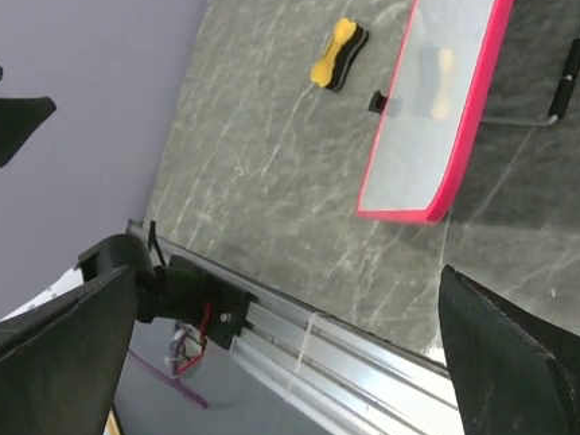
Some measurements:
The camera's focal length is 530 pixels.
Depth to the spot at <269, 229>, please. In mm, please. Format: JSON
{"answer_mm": 603}
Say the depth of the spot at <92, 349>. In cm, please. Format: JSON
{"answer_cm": 12}
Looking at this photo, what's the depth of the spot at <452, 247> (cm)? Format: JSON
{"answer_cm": 41}
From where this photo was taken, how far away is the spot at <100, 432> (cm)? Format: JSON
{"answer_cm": 13}
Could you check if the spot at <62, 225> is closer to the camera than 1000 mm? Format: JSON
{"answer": true}
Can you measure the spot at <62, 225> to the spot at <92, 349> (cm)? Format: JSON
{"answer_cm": 80}
